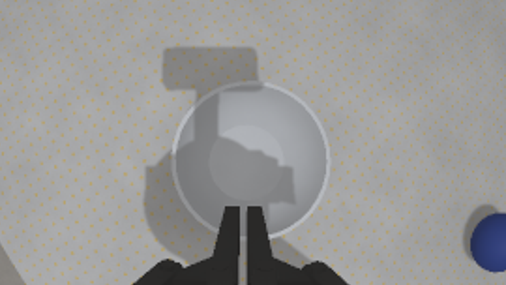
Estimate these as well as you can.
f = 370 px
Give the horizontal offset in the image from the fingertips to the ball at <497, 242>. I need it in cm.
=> right: 22.1 cm
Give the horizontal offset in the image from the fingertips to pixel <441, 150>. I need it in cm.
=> right: 18.6 cm
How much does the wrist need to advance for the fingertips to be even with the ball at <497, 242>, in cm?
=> roughly 9.5 cm
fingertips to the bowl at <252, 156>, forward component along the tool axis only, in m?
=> roughly 0.139 m
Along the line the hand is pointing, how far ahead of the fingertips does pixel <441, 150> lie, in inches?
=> roughly 6.5 in
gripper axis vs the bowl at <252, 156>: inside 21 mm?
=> yes
